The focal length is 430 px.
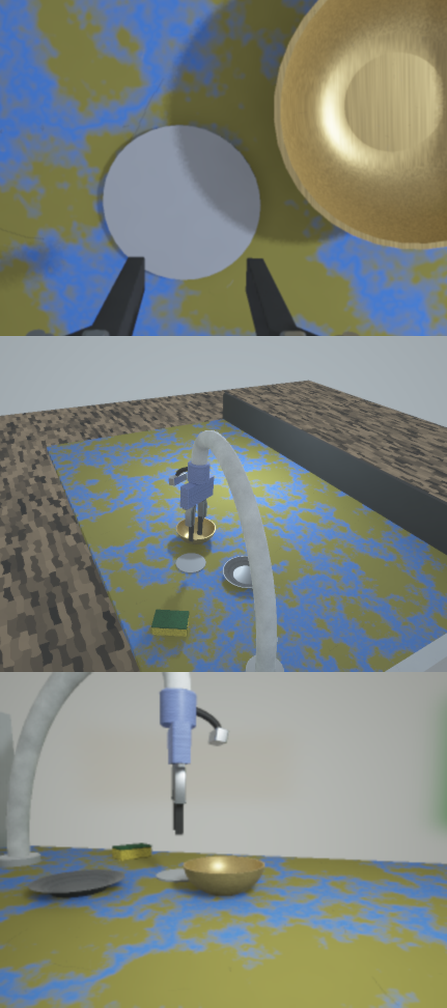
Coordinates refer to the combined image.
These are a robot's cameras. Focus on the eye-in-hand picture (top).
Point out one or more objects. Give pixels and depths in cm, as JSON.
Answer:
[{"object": "coaster", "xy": [181, 202], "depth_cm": 26.2}, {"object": "bowl", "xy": [418, 97], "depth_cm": 24.4}]

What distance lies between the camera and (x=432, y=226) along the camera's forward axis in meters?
0.226

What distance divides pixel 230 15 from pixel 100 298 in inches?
7.62

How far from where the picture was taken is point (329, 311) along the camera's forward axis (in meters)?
0.274

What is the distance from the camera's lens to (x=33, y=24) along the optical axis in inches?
9.90

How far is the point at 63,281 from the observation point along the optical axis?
0.918 feet

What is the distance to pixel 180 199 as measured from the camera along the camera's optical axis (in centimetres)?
26.2

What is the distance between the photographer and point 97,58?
0.253m

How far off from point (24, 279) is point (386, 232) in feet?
0.738

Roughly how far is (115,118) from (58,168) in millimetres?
49

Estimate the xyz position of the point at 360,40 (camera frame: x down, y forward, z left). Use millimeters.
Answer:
(-69, 238, -74)

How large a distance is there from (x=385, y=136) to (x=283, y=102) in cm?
7.3

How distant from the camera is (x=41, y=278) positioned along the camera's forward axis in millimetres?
280

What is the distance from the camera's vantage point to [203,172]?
258 millimetres

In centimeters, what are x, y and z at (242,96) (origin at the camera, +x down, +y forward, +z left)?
(-4.2, 25.3, -1.1)
